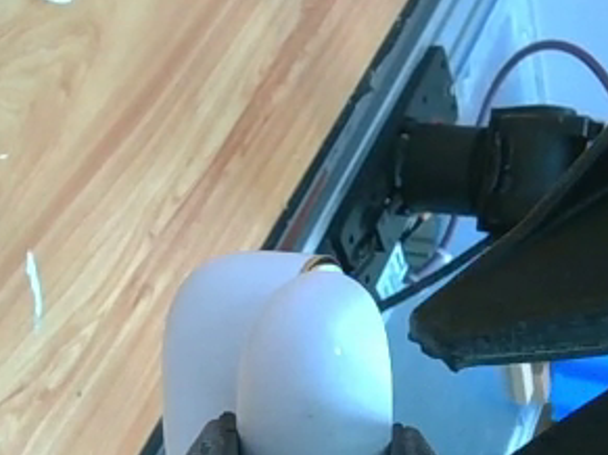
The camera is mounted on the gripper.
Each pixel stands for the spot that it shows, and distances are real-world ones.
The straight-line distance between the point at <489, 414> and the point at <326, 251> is 42.1cm.
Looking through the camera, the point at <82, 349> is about 39.9cm away.
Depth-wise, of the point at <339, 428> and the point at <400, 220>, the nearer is the point at <339, 428>.
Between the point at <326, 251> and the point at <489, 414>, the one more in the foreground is the point at <326, 251>.
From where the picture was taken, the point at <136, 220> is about 42.5cm away.
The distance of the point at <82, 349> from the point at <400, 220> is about 30.9cm.
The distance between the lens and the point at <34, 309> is 37.3cm.
